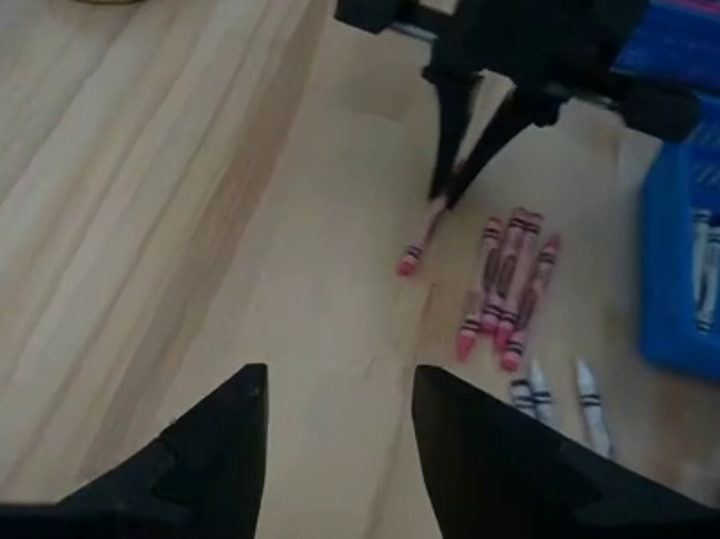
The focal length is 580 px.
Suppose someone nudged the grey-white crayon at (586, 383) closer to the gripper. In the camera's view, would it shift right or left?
left
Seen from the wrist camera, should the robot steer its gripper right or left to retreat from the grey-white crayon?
left
